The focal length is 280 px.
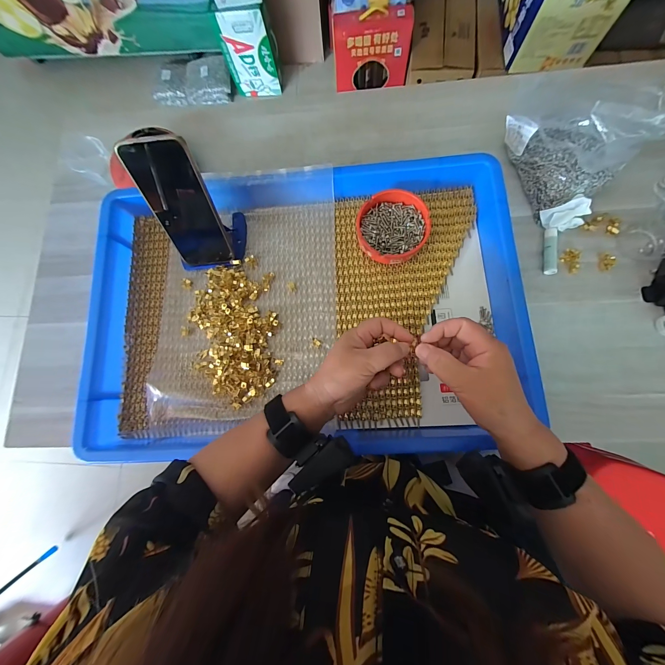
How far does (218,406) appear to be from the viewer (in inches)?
15.24

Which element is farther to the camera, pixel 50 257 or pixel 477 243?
pixel 50 257

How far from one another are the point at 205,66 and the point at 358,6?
76.6cm

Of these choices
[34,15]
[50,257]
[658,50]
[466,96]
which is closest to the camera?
[466,96]

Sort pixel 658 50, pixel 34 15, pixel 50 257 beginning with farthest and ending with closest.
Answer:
pixel 34 15
pixel 658 50
pixel 50 257

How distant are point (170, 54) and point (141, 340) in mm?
1753

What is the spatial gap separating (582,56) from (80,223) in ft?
5.488

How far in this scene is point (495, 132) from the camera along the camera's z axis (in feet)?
1.466

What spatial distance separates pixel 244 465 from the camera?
0.259 metres

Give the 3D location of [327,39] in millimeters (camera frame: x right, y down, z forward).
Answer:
(-25, -1392, 1347)

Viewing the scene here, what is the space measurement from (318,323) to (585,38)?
4.777ft

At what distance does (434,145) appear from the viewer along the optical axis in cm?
46.7

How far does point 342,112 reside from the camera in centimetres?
49.6

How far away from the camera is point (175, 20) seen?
4.081ft

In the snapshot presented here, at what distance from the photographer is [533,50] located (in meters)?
1.017

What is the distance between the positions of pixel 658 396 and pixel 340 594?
479 mm

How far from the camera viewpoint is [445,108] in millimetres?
448

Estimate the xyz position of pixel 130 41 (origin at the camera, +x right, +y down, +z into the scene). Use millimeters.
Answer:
(-954, -1373, 1336)

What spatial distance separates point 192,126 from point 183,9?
50.26 inches

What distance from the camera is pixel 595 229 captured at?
424 millimetres

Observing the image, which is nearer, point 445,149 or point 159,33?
point 445,149

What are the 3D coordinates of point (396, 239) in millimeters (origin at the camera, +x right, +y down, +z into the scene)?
(88, -130, 394)

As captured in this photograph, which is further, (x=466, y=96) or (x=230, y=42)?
(x=230, y=42)
